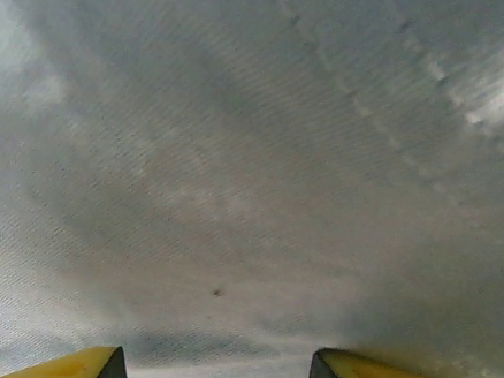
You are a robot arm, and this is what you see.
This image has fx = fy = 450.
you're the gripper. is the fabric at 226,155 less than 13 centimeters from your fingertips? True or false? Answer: True
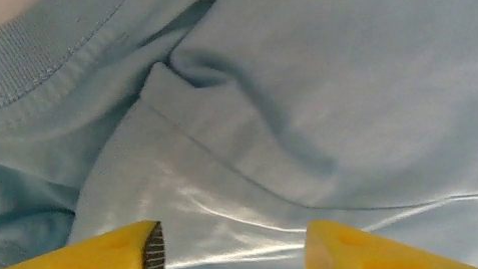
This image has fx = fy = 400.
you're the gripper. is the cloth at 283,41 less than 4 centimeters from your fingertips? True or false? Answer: False
